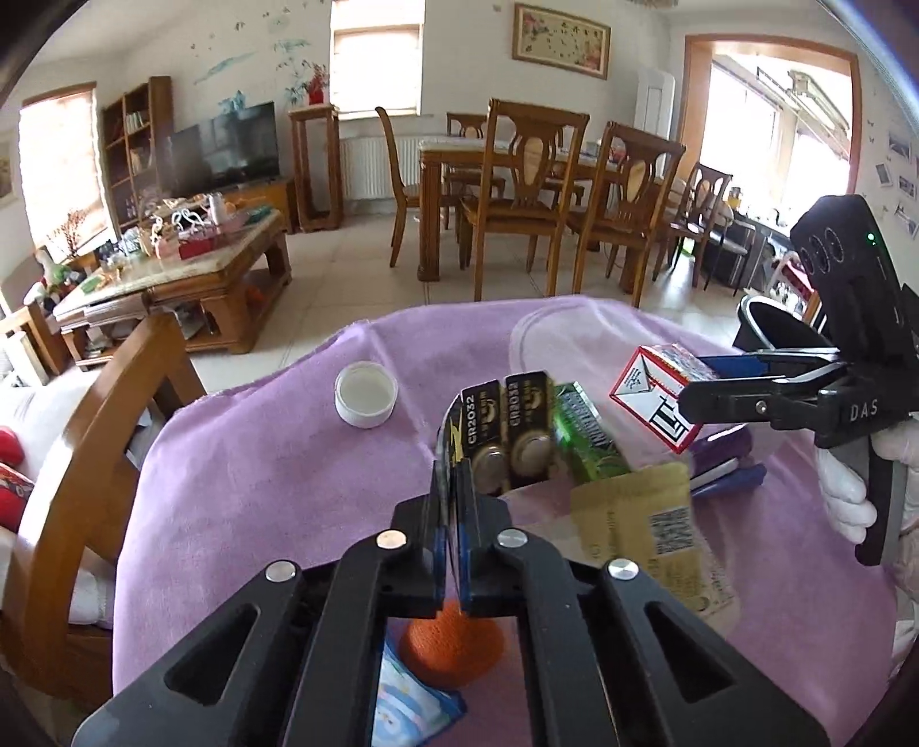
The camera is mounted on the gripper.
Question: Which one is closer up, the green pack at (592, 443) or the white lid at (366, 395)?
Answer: The green pack

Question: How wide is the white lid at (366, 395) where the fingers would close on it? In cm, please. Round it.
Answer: About 4 centimeters

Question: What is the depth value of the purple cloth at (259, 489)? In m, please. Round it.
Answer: About 0.16 meters

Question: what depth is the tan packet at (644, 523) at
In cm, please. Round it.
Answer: About 11 centimeters

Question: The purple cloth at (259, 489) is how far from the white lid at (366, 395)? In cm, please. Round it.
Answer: About 8 centimeters

